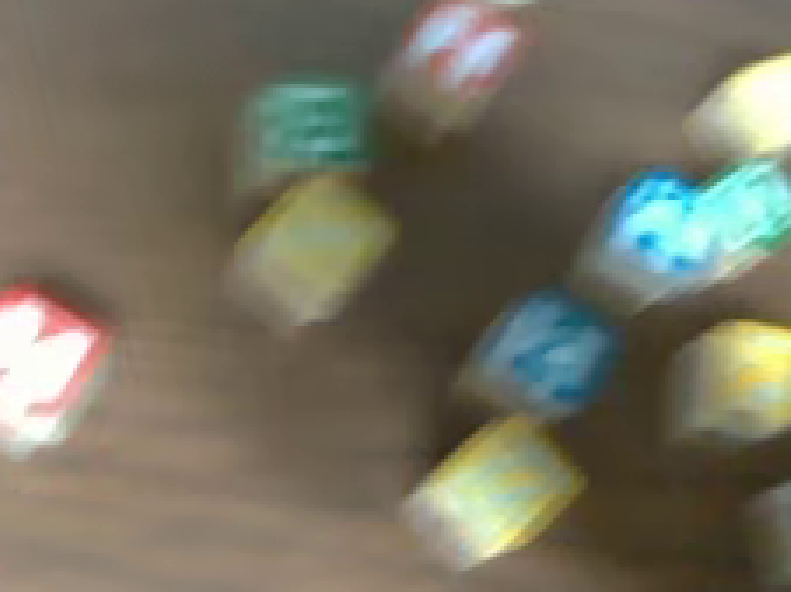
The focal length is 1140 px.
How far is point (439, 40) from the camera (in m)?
0.408
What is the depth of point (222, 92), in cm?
39.1
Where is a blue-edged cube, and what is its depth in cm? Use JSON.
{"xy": [540, 362], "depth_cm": 38.3}
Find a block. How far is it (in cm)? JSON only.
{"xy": [484, 502], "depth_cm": 33.9}
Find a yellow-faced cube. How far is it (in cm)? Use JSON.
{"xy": [313, 246], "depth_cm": 35.0}
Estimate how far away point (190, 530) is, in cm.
34.1
